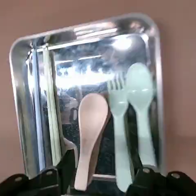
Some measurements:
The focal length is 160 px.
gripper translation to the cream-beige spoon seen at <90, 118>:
Left by 1.7 cm, up by 2.5 cm, forward by 4.0 cm.
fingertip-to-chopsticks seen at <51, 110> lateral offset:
Left by 8.1 cm.
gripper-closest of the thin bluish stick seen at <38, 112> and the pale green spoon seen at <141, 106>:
The pale green spoon.
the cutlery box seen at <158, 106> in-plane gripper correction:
Right by 6.5 cm, up by 4.1 cm.
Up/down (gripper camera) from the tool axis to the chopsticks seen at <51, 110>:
Up.
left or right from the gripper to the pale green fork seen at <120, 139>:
Right.
